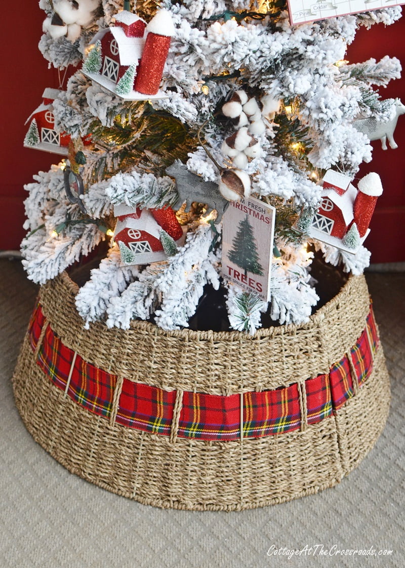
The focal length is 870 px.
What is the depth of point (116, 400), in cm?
163.1
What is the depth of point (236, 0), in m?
1.375
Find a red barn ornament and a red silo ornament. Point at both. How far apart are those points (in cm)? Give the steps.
Red barn ornament: pixel (132, 55), depth ≈ 132.5 cm
Red silo ornament: pixel (155, 52), depth ≈ 131.8 cm
Difference in the image plane ≈ 3.4 cm
Depth difference = 132.5 − 131.8 = 0.7 cm
Distance = √(difference in the image plane² + depth difference²) = √(3.4² + 0.7²) = 3.5 cm
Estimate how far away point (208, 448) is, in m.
1.621
